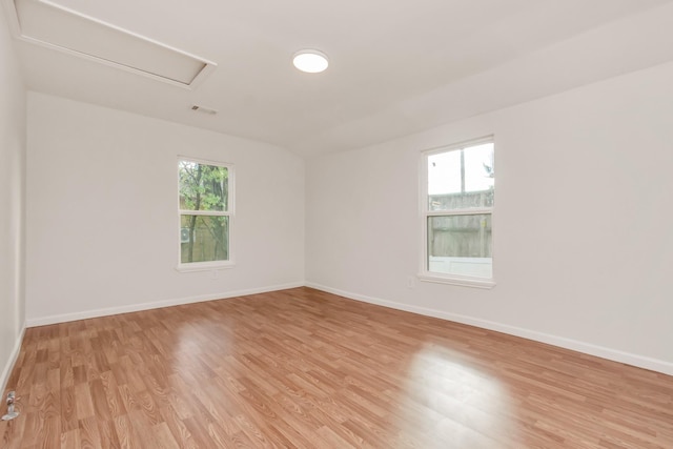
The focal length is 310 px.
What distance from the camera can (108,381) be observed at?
222 cm

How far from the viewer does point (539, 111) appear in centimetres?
300

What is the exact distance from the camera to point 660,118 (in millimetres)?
2400

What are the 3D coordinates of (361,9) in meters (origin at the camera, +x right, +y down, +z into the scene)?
(0.17, -1.48, 2.12)

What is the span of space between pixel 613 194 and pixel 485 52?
1.62 meters

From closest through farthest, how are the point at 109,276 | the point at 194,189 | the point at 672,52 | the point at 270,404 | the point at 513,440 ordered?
1. the point at 513,440
2. the point at 270,404
3. the point at 672,52
4. the point at 109,276
5. the point at 194,189

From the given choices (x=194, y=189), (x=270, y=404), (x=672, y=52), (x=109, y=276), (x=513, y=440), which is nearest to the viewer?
(x=513, y=440)

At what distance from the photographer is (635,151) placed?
2.50 meters

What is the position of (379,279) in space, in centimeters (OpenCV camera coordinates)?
(63, 81, 455)

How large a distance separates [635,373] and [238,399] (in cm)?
294

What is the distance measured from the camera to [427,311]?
392 cm

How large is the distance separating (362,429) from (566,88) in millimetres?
3271

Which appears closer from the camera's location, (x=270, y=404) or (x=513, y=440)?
(x=513, y=440)

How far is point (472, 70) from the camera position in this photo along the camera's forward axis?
2.87 metres

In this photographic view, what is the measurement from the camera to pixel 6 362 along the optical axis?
2.24 metres

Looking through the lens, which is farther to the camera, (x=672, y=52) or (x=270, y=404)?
(x=672, y=52)

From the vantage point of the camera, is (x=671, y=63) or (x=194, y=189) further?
(x=194, y=189)

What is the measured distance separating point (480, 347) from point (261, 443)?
2.13 m

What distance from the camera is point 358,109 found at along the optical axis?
3.87 meters

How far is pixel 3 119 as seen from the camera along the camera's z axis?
2.12 metres

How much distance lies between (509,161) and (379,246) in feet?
6.70

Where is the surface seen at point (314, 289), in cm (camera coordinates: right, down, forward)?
(-39, 118, 558)

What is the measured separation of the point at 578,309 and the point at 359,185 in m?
3.11
